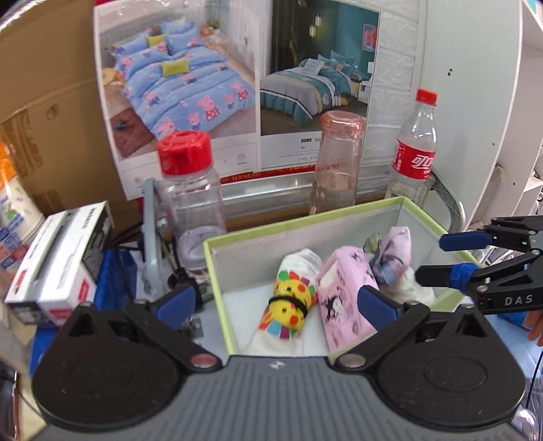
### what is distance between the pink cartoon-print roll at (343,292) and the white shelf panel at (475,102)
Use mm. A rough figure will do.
358

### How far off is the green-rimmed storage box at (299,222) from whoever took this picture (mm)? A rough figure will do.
278

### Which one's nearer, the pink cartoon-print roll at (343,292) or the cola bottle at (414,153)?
pink cartoon-print roll

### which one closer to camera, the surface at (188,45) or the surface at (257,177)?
surface at (188,45)

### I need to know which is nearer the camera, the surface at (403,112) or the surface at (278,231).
surface at (278,231)

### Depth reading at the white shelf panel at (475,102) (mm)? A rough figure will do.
270

